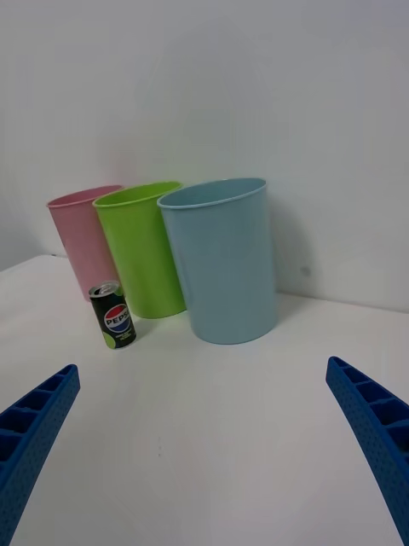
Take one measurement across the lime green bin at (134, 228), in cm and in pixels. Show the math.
Physical size ≈ 26.2 cm
Edge pixels: (137, 186), (141, 316)
Size in pixels = √((141 − 137)² + (316 − 186)²) = 130 px
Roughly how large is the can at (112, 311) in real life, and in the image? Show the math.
Physical size ≈ 10.8 cm
Edge pixels: (102, 283), (125, 345)
Size in pixels = √((125 − 102)² + (345 − 283)²) = 66 px
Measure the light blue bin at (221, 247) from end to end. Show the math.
Physical size ≈ 26.5 cm
Edge pixels: (210, 182), (228, 343)
Size in pixels = √((228 − 210)² + (343 − 182)²) = 162 px
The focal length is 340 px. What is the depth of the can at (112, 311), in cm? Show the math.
Distance = focal length × physical size / size in pixels = 340 × 10.8 / 66 = 55.6 cm
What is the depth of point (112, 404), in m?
0.442
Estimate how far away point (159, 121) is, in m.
0.630
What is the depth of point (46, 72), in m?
0.755
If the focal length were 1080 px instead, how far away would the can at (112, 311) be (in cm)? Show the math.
Distance = focal length × physical size / size in pixels = 1080 × 10.8 / 66 = 176.7 cm
